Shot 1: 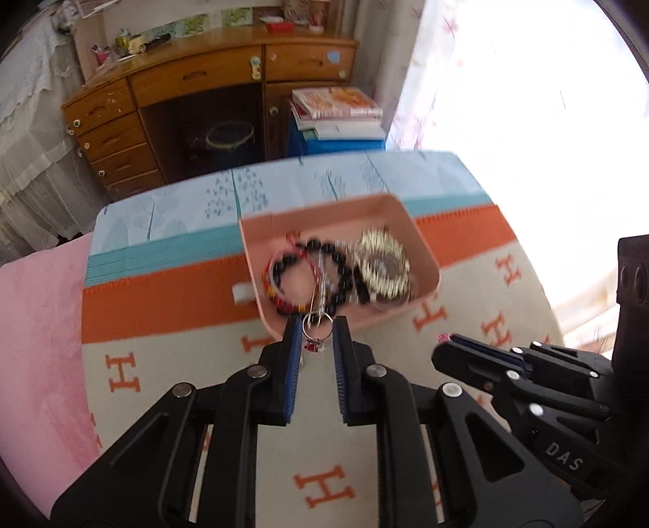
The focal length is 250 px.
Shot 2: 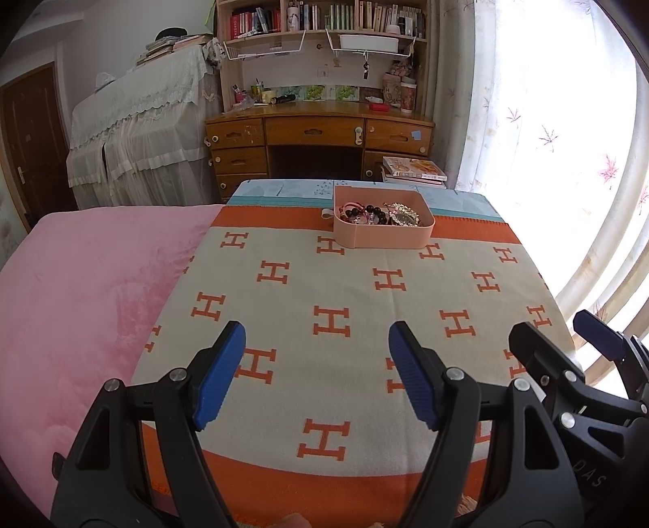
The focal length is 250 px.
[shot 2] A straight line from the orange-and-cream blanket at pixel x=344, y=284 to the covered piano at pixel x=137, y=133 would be 61 in long.
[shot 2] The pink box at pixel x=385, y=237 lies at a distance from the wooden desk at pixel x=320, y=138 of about 37 in.
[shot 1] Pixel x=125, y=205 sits 12 in from the camera.
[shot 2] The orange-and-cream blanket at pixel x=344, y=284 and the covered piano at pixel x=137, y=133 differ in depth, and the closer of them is the orange-and-cream blanket.
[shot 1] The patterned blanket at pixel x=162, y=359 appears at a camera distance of 8 in.
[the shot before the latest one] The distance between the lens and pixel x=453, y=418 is 2 in.
